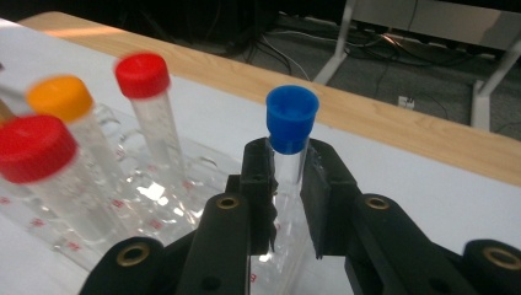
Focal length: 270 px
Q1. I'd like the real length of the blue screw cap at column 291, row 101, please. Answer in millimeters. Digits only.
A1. 19

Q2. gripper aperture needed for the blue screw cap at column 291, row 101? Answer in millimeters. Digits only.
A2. 12

